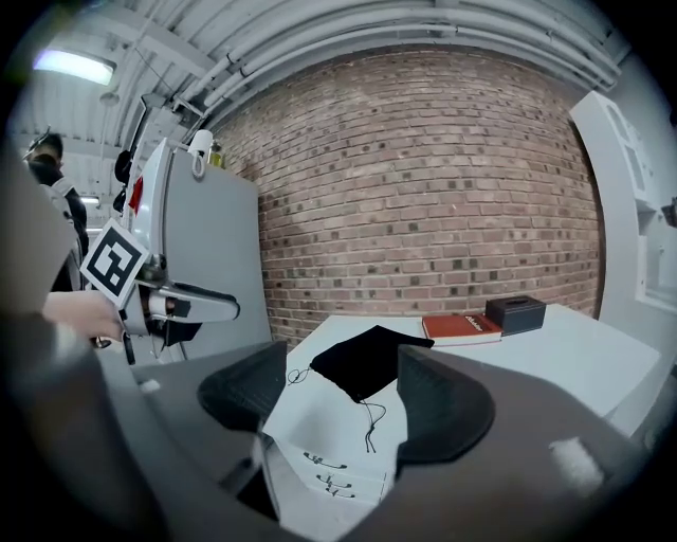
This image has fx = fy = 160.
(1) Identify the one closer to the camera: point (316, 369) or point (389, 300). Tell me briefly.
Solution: Point (316, 369) and point (389, 300) differ in depth, and the closer of them is point (316, 369).
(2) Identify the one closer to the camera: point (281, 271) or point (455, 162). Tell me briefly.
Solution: Point (281, 271) and point (455, 162) differ in depth, and the closer of them is point (455, 162).
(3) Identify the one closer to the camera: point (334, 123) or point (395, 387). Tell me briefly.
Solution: Point (334, 123) and point (395, 387) differ in depth, and the closer of them is point (395, 387).
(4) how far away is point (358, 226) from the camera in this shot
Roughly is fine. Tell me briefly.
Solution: The range from the camera to point (358, 226) is 72 cm.
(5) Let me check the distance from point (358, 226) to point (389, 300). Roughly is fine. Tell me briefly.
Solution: In the real scene, point (358, 226) and point (389, 300) are separated by 37 cm, point to point.
